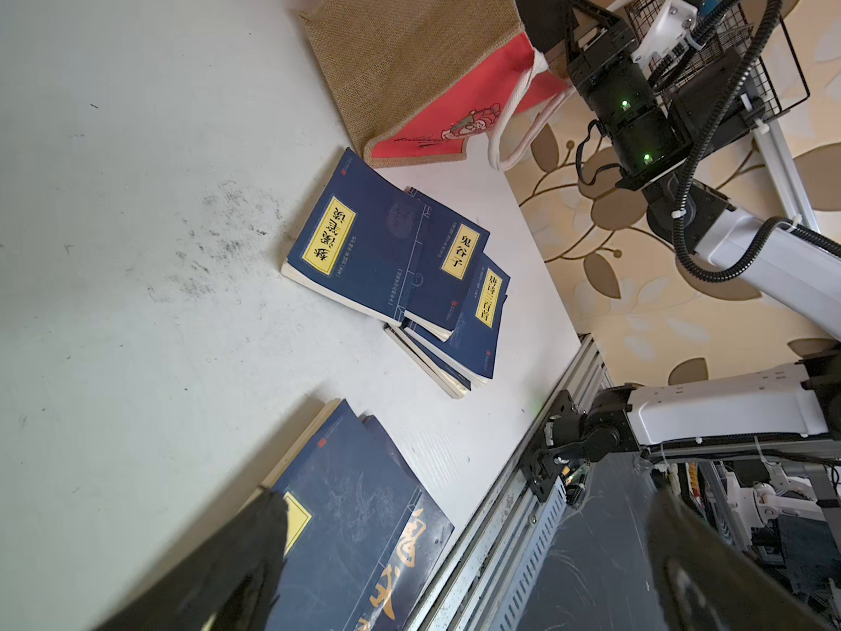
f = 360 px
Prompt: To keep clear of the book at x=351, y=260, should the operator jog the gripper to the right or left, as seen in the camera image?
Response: right

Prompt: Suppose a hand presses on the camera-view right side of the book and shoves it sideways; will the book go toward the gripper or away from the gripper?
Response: away from the gripper

